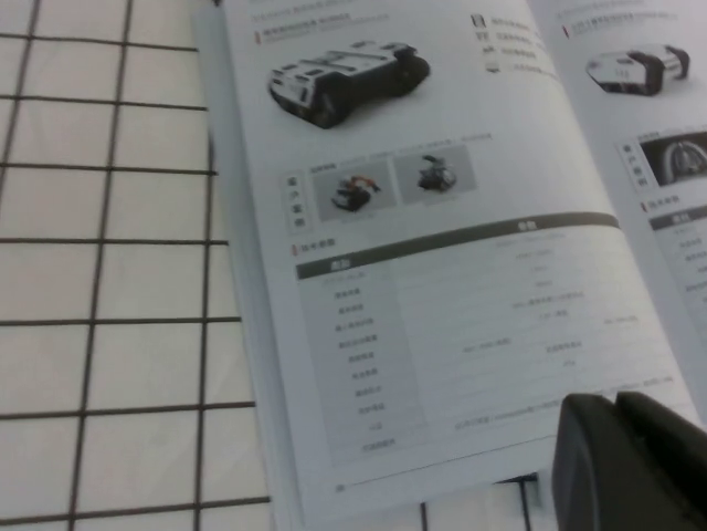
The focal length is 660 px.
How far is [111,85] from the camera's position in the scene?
1.168ft

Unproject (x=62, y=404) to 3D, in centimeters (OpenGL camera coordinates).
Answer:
(-12.2, -5.5, -28.7)

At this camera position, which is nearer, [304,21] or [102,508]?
[102,508]

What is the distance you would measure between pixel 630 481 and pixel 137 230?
28.3 cm

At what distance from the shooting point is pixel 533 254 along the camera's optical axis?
0.322 metres

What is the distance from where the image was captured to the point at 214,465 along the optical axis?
11.24 inches

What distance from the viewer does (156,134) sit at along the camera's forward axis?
13.76 inches

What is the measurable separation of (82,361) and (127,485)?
0.058 meters

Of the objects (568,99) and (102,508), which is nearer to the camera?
(102,508)

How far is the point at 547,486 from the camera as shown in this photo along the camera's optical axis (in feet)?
0.968

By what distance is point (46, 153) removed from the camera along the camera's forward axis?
334 mm

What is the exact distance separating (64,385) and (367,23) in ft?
0.812

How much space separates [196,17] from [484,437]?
0.278 metres

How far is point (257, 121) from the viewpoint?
347 mm

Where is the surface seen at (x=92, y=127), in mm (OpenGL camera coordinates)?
(-132, 75, -345)

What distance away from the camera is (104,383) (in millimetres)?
293

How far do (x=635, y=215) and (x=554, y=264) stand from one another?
69mm

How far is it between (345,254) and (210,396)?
0.089 meters

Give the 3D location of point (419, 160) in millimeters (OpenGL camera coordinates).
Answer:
(36, 58, -340)

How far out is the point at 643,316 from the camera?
32.1 cm
